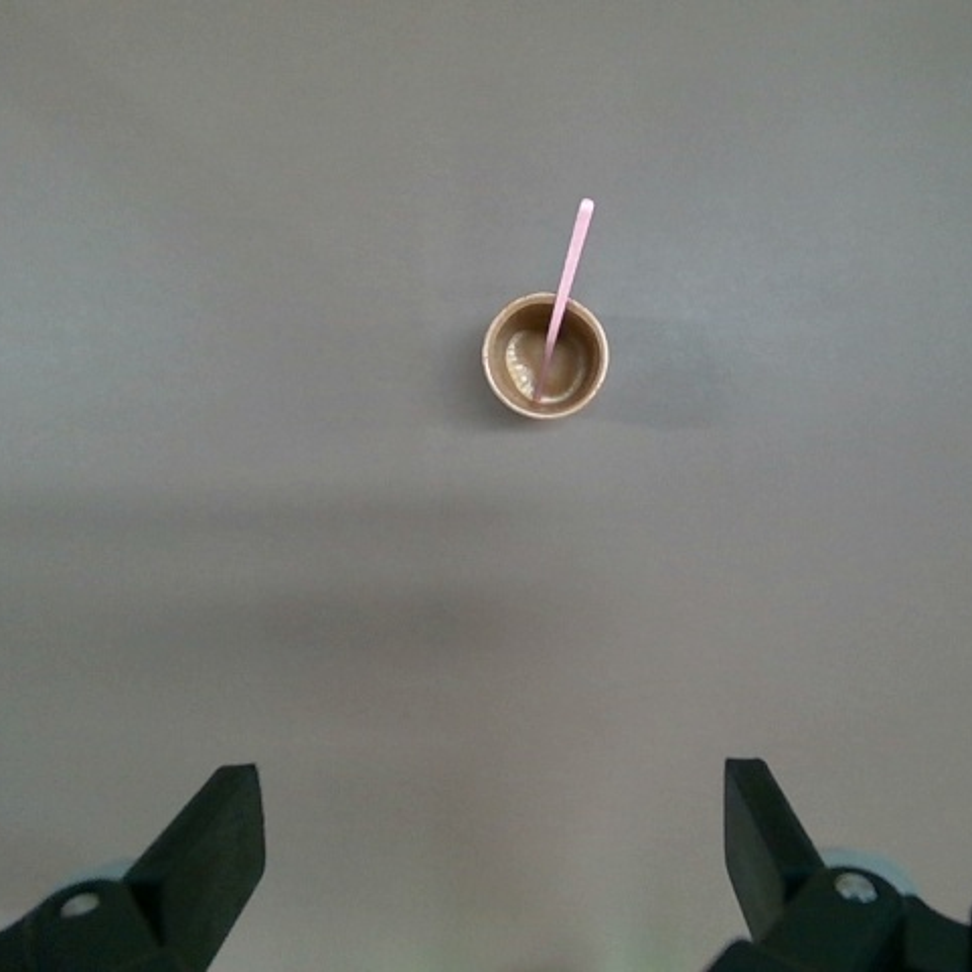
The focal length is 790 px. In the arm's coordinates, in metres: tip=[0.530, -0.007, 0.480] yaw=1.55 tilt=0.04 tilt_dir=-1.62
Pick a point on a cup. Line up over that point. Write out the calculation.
Cup: pixel (515, 335)
Going straight down, the gripper lands at: (551, 494)
Error right in the picture ≈ -0.023 m
Error up in the picture ≈ 0.124 m
Picture right, in the arm's axes = (cos(yaw), sin(yaw)) = (cos(1.55), sin(1.55)) = (0.021, 1.000)
Picture up, in the arm's axes = (-sin(yaw), cos(yaw)) = (-1.000, 0.021)
Move = error right × picture right + error up × picture up = -0.023 × (0.021, 1.000) + 0.124 × (-1.000, 0.021) = (-0.124, -0.020) m
Target = tip + move = (0.530, -0.007) + (-0.124, -0.020) = (0.406, -0.027) m
Distance to move = √((-0.124)² + (-0.020)²) = 0.126 m
Lined up before moving (within 0.02 m)? 0.126 ≥ 0.02, so no
